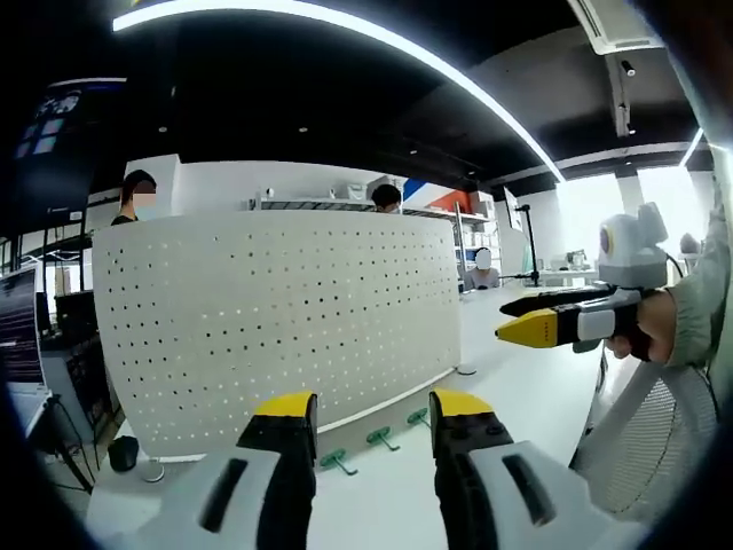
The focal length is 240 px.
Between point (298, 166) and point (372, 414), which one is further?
point (298, 166)

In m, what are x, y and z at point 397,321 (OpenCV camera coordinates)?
(0.050, 0.078, 0.454)

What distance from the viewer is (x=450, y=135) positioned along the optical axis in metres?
2.932

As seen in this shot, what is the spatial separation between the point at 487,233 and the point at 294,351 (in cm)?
476.8

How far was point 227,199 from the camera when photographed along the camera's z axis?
2354mm

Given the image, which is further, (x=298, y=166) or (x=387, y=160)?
(x=387, y=160)

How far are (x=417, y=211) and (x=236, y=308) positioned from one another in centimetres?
354.7

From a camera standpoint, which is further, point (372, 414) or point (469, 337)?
point (469, 337)

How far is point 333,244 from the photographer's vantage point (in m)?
0.382

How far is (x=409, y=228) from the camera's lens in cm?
47.5

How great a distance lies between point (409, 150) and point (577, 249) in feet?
13.213

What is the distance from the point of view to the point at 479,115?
95.98 inches

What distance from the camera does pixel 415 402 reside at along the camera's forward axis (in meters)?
0.433

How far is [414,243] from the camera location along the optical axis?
18.92 inches

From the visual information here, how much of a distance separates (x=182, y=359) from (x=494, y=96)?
284.6 centimetres

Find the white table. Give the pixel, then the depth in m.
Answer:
(527,390), 0.378 m

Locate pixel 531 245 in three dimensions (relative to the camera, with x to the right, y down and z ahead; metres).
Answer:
(1.456, -0.314, 1.839)

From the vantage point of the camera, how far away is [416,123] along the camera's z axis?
261.9 centimetres
